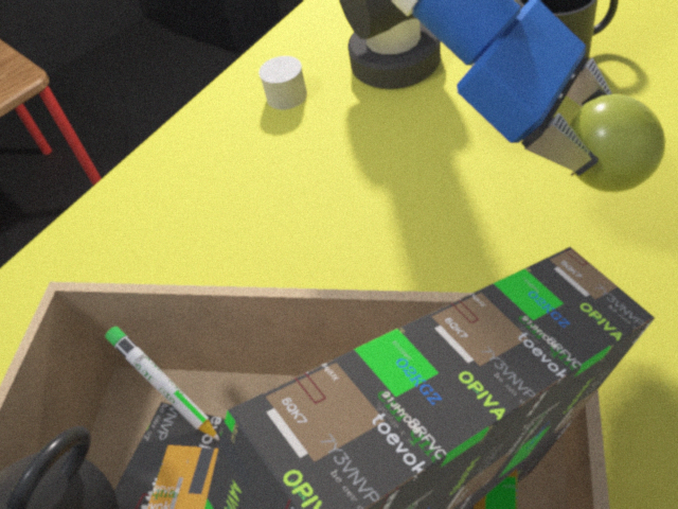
(1) how far away is the cylinder near (283, 82) from the camera in this shot
Roughly is fine.
Solution: roughly 80 cm
(2) how far away is point (445, 266) from the camera in this shot
Roughly is fine.
Solution: roughly 65 cm
(3) how far away is the mug near (55, 488) from the camera in this shot
Roughly is fine.
Solution: roughly 40 cm
(4) how far away is the marker near (160, 382) from the camera in this shot
Roughly is fine.
Solution: roughly 49 cm
(5) how far away is point (598, 101) from the camera in this shot
Roughly is fine.
Solution: roughly 53 cm
(6) how far away is point (390, 413) from the camera in this shot
Roughly is fine.
Solution: roughly 27 cm
